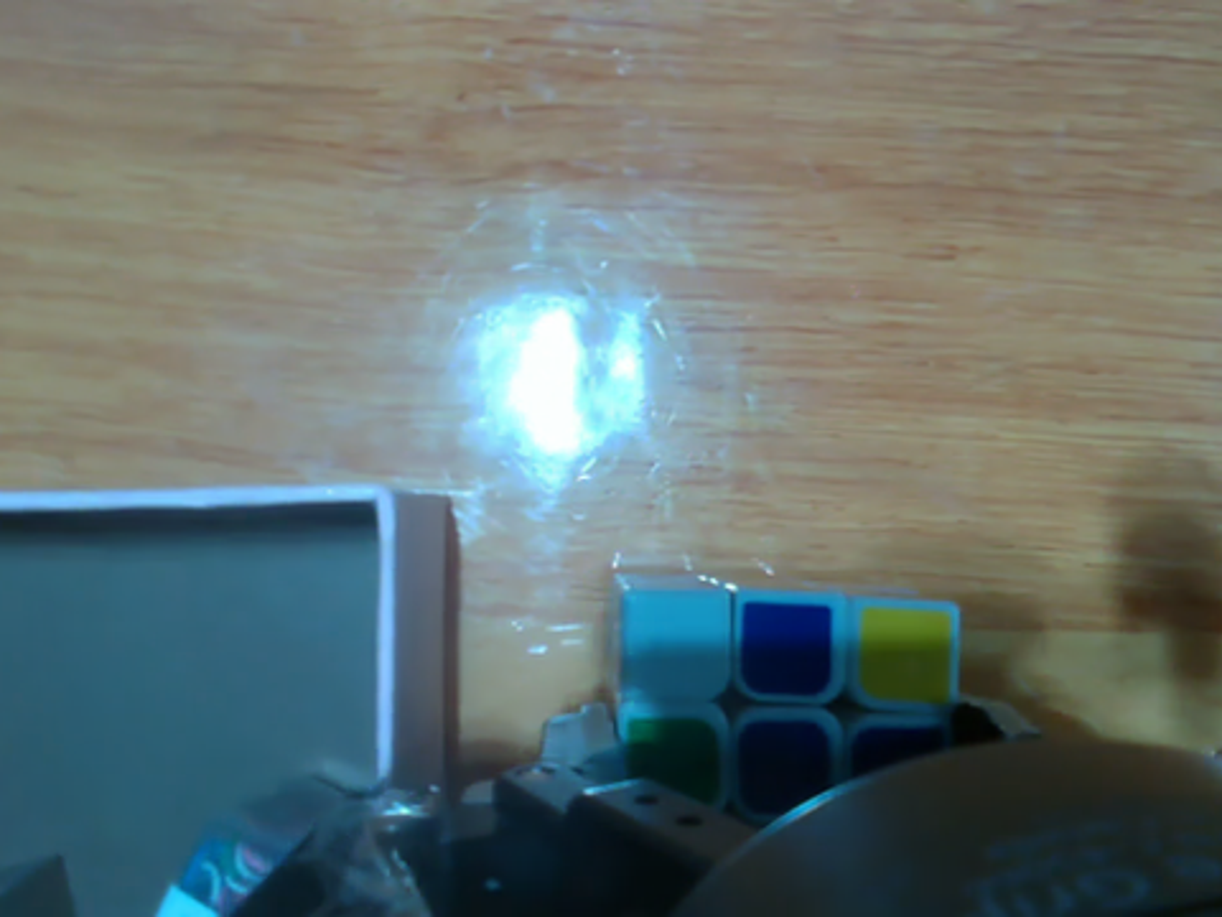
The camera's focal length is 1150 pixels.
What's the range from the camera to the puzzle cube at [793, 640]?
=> ~189 millimeters
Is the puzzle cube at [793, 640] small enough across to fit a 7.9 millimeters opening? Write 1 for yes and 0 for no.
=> 0
